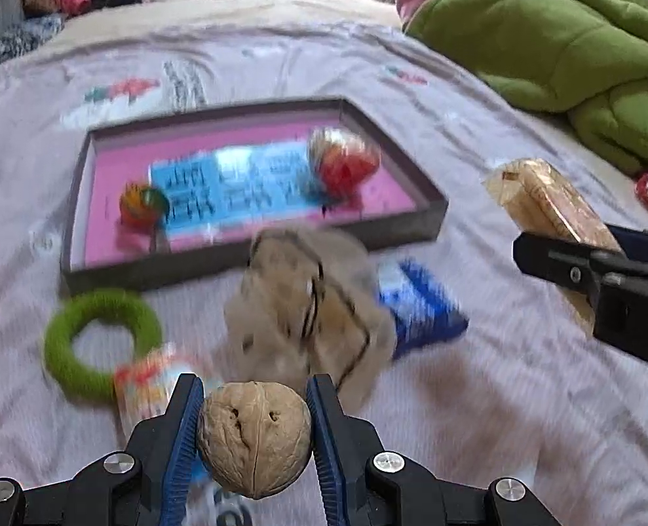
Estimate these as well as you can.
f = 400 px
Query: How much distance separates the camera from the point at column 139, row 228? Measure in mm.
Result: Roughly 303 mm
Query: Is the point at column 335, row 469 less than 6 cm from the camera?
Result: No
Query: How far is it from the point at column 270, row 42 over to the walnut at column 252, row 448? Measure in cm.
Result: Roughly 77.7 cm
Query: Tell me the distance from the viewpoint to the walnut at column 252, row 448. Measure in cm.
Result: Roughly 9.0 cm
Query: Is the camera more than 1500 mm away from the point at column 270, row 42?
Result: No
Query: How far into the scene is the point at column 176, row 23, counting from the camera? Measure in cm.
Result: Roughly 94.5 cm
